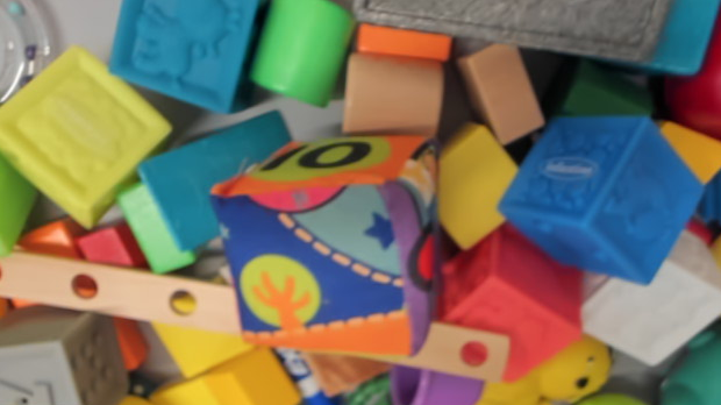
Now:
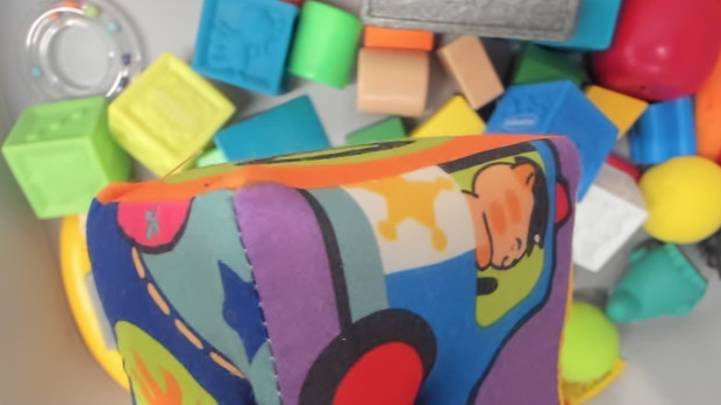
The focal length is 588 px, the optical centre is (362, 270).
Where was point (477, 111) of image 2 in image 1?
[506, 147]
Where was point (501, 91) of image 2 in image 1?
[542, 122]
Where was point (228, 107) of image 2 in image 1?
[162, 126]
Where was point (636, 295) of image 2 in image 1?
[699, 392]
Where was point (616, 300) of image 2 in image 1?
[673, 398]
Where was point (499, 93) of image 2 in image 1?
[539, 125]
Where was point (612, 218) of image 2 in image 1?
[684, 302]
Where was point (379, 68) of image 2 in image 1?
[376, 81]
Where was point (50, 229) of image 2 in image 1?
out of view
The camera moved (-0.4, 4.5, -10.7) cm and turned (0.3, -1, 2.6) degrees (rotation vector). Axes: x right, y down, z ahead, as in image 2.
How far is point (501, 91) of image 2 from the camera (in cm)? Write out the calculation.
In image 1: (542, 122)
Lens distortion: small
Corrected for the turn = (542, 122) rotated by (-0.3, 1, -2.6) degrees = (546, 116)
Shift in x = 546 − 501 = 45 px
Pixels from centre = 546 − 362 = 184 px
Depth = (focal length × move right − pixels from centre × move ahead) / shift = (588 × (-0.4) − 184 × (-10.7)) / 45 = (-235.2 − (-1968.8)) / 45 = 1733.6 / 45 = 38.5 cm
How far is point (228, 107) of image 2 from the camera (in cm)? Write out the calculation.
In image 1: (162, 126)
Lens distortion: small
Corrected for the turn = (162, 126) rotated by (-0.3, 1, -2.6) degrees = (167, 139)
Shift in x = 167 − 228 = -61 px
Pixels from centre = 167 − 362 = -195 px
Depth = (focal length × move right − pixels from centre × move ahead) / shift = (588 × (-0.4) − (-195) × (-10.7)) / (-61) = (-235.2 − 2086.5) / (-61) = -2321.7 / (-61) = 38.1 cm
